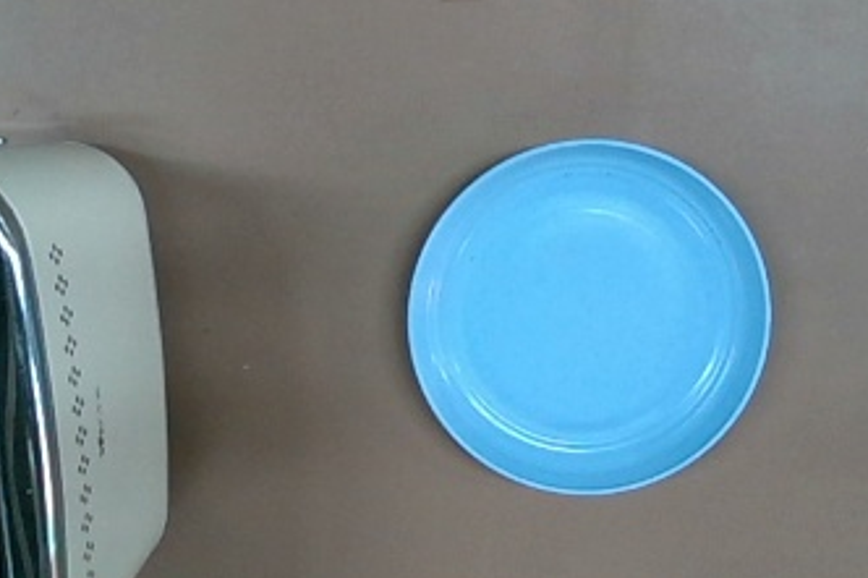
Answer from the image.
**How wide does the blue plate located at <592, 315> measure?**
Approximately 7.9 inches

